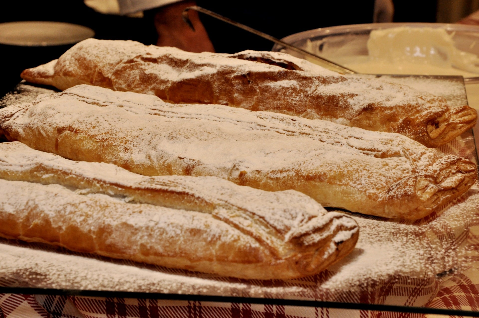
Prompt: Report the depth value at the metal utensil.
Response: Roughly 72.4 cm.

